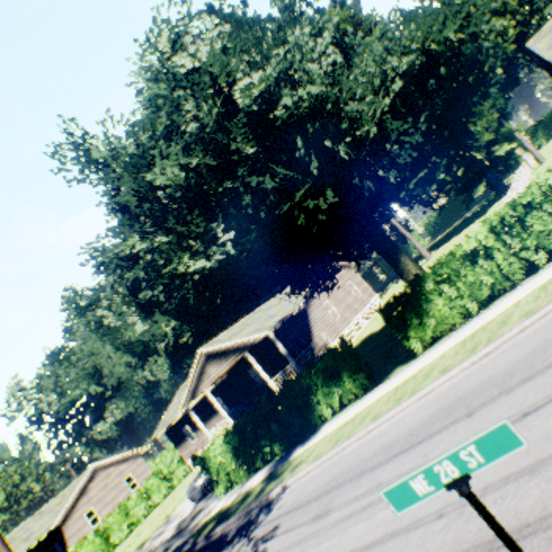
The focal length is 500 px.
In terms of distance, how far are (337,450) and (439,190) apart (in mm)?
8819

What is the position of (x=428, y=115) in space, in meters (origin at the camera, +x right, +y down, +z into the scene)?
(4.81, -5.09, 14.95)

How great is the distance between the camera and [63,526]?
4992 cm

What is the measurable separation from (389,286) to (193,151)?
151 ft

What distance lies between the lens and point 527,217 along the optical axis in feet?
46.3

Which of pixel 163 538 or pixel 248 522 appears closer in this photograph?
pixel 248 522

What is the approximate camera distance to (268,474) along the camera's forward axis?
1985 centimetres

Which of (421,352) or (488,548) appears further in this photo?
(421,352)

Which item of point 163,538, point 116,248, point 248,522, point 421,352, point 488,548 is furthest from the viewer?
point 163,538

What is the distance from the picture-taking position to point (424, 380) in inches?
555

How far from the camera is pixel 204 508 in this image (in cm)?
2530

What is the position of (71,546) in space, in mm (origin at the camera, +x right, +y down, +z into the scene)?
(-18237, 23926, 50025)

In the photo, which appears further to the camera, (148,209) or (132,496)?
(132,496)

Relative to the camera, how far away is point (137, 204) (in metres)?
15.0

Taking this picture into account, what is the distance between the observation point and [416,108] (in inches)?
595

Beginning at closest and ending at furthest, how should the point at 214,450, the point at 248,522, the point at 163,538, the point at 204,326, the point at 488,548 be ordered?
1. the point at 488,548
2. the point at 248,522
3. the point at 214,450
4. the point at 163,538
5. the point at 204,326

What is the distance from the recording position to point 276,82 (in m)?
12.5

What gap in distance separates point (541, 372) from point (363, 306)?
109 ft

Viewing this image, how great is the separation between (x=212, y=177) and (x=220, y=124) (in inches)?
71.9

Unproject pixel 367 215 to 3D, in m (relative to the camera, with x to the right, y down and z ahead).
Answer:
(3.32, -2.24, 17.61)

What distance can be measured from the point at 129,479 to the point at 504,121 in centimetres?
5447

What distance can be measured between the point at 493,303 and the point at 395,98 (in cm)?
716

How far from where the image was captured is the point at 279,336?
38738 mm
